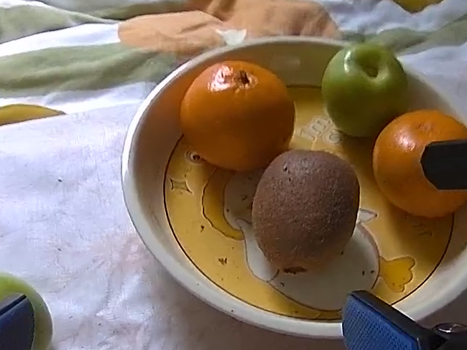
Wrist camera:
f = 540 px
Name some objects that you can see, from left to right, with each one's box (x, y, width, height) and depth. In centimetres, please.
- orange fruit: [180, 61, 115, 111]; 26.8 cm
- brown kiwi fruit: [252, 150, 108, 120]; 23.3 cm
- green apple: [321, 42, 87, 95]; 27.8 cm

